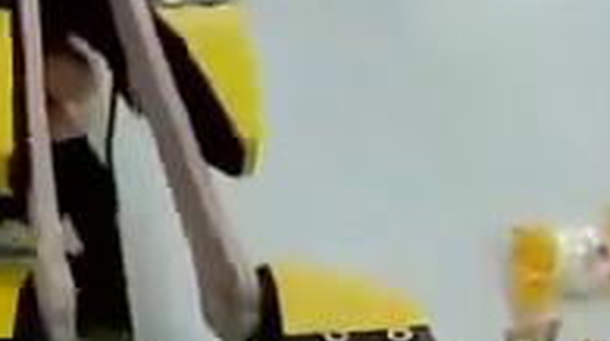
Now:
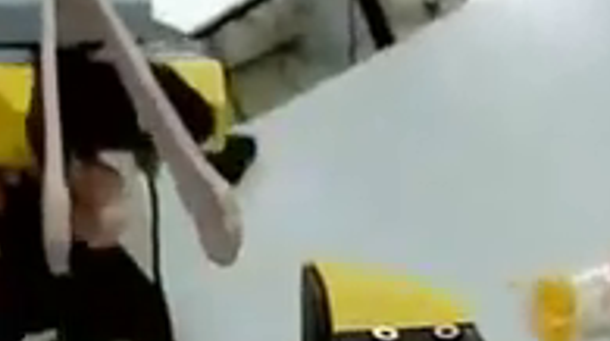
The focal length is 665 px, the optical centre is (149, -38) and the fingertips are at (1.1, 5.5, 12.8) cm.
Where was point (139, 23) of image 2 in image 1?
out of view
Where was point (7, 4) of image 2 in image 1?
out of view
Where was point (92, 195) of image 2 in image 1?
[61, 91]
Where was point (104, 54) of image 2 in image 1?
out of view
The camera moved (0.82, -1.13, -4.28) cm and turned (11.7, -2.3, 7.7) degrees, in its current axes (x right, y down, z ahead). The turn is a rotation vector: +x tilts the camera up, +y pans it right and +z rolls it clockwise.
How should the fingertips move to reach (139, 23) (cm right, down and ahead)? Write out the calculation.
In image 1: out of view, so can't triangulate
Depth ≈ 27.1 cm
Right of the camera = (x - centre x) × depth / focal length = (139 - 149) × 27.1 / 665 = -0.4 cm
Down from the camera = (y - centre y) × depth / focal length = (23 - (-38)) × 27.1 / 665 = 2.5 cm
Offset = (right, down, depth) - fingertips = (-0.4, 2.5, 27.1) - (1.1, 5.5, 12.8) = (-1.5, -3.0, 14.3) cm
Would closing now pinch that exact spot? no
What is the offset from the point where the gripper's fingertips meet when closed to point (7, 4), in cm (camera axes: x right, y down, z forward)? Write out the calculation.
In image 1: out of view, so can't triangulate
Depth ≈ 26.3 cm
Right of the camera = (x - centre x) × depth / focal length = (7 - 149) × 26.3 / 665 = -5.6 cm
Down from the camera = (y - centre y) × depth / focal length = (4 - (-38)) × 26.3 / 665 = 1.7 cm
Offset = (right, down, depth) - fingertips = (-5.6, 1.7, 26.3) - (1.1, 5.5, 12.8) = (-6.7, -3.8, 13.5) cm
Would closing now pinch that exact spot? no
